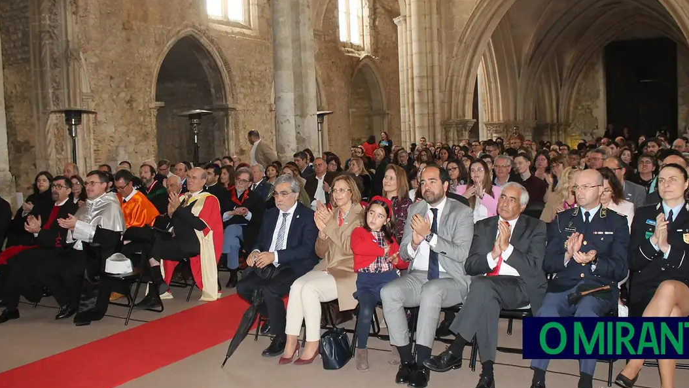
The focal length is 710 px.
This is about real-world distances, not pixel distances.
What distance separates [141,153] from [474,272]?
12.7 meters

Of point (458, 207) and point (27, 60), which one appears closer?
point (458, 207)

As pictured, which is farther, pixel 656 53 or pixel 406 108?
pixel 656 53

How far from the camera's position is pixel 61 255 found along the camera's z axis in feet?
22.7

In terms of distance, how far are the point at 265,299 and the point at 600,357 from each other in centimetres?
245

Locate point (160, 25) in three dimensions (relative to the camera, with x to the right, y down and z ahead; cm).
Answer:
(-424, -390, 1648)

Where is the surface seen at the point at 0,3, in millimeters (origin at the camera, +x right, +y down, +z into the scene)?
(-6903, -3827, 14369)

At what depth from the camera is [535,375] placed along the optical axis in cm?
427

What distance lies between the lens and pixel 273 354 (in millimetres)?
5426

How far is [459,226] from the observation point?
5060 millimetres

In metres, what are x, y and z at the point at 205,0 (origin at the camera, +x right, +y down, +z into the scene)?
(-3.45, -4.82, 17.76)

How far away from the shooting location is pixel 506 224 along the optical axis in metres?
4.76

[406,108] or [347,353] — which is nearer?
[347,353]

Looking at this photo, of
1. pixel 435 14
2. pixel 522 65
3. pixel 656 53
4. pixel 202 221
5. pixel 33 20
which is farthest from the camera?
pixel 656 53

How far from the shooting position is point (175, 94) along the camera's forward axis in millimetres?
19485

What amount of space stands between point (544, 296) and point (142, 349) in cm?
315

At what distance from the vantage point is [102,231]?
6.61 meters

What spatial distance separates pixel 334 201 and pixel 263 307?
1.02 m

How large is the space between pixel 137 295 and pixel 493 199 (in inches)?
145

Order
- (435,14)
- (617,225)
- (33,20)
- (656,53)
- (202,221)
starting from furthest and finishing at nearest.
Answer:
(656,53) > (435,14) > (33,20) > (202,221) > (617,225)

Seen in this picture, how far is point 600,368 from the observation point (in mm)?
4825

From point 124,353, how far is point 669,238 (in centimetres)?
406

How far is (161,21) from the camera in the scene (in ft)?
54.2
